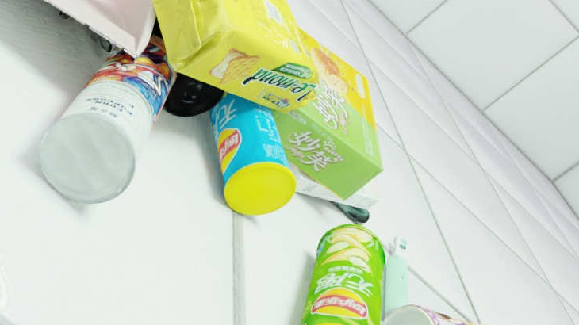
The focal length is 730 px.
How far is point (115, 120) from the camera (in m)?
0.58
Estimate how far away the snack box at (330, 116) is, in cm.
93.0
